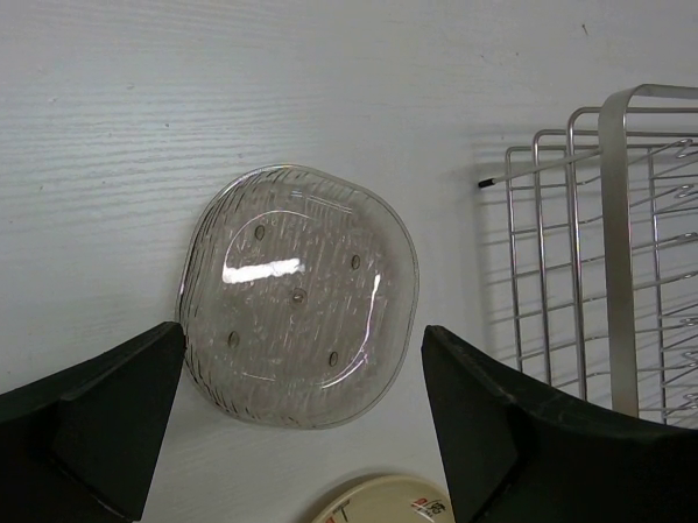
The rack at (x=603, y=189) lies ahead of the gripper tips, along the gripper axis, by 109 mm.
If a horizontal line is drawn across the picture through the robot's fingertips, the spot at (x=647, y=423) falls below it.
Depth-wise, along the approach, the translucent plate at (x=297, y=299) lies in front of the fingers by 85 mm.
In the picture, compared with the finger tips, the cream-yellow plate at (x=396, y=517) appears lower.
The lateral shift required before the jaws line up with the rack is 155 mm right.
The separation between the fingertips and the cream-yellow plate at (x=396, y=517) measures 220 mm.
